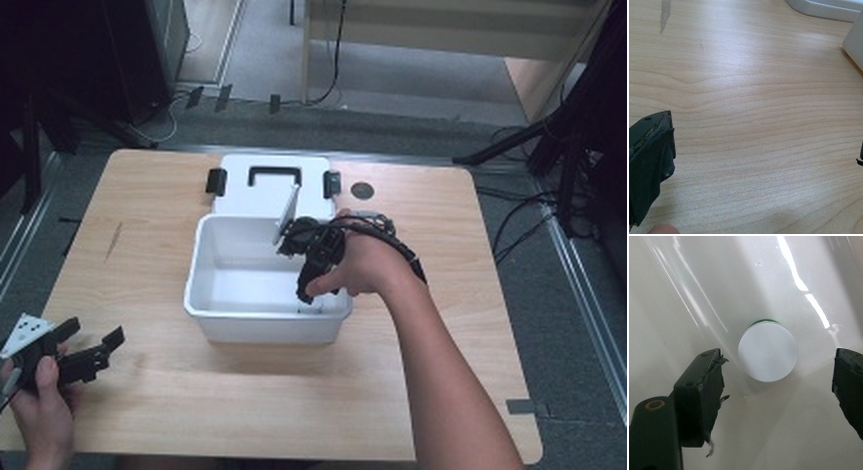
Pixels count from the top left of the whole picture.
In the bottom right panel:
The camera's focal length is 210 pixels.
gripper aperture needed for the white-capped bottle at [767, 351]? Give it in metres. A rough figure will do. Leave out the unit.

0.04

